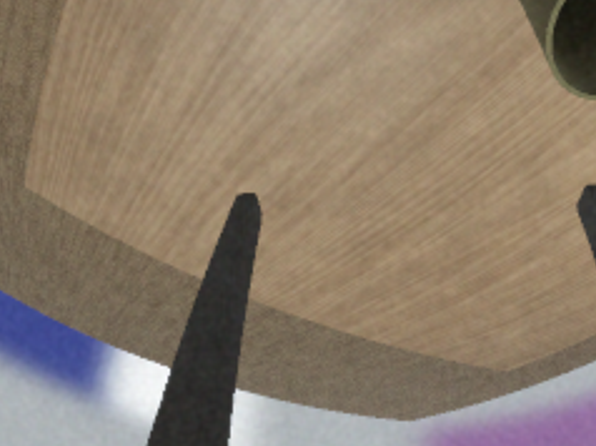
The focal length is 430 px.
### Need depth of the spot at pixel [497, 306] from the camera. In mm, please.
It's 590 millimeters away.

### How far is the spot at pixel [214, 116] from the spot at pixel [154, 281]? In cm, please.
I'd say 245.5 centimeters.

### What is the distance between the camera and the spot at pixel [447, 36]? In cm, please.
26.2 centimeters from the camera.

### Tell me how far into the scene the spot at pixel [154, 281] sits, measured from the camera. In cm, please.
Its depth is about 260.4 centimeters.

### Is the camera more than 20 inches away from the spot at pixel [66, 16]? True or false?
False

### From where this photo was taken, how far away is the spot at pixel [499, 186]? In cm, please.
About 38.0 centimeters.

